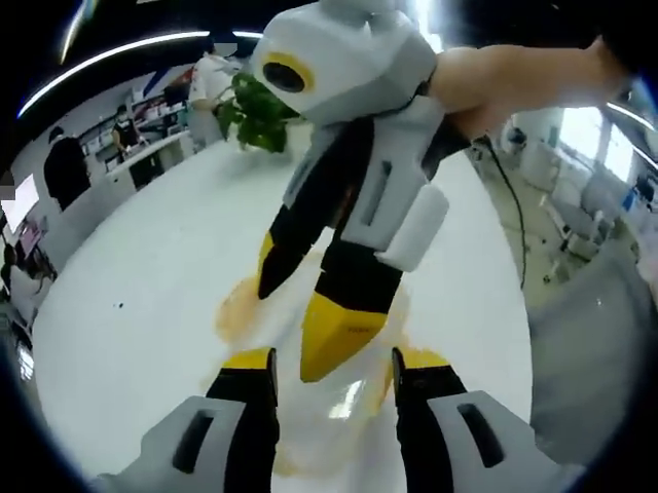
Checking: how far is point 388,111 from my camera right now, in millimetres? 77 millimetres.
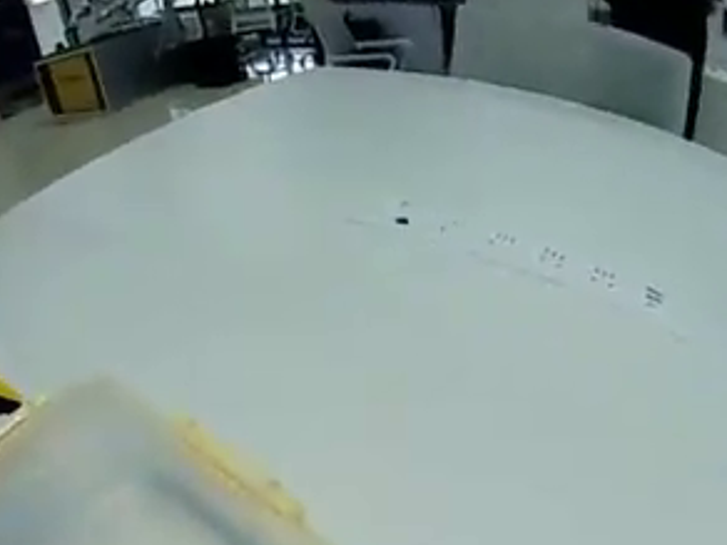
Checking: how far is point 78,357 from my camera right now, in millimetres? 312 millimetres.
